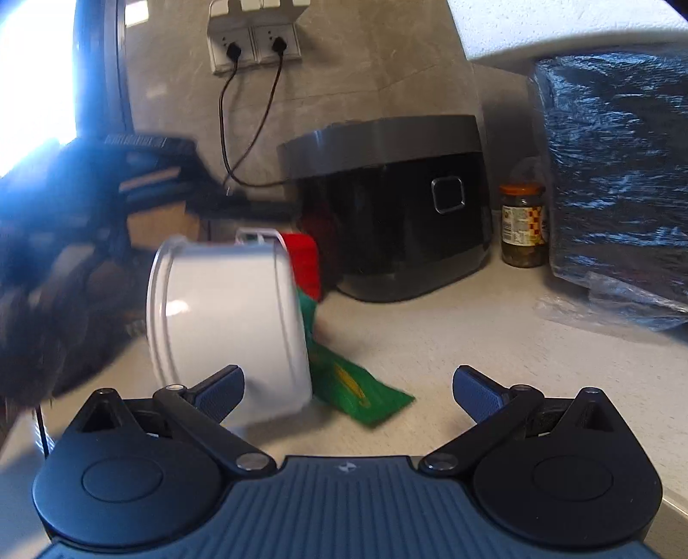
Point to the counter. (452, 326)
What's the distance from my viewpoint to the spot at (559, 111)? Answer in a sentence. The depth of the spot at (559, 111) is 8.5 inches.
Please give distance of the spot at (470, 337) from the spot at (293, 343). Answer in a sentence. The distance from the spot at (470, 337) to the spot at (293, 343) is 7.6 inches.
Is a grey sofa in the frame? no
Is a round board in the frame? no
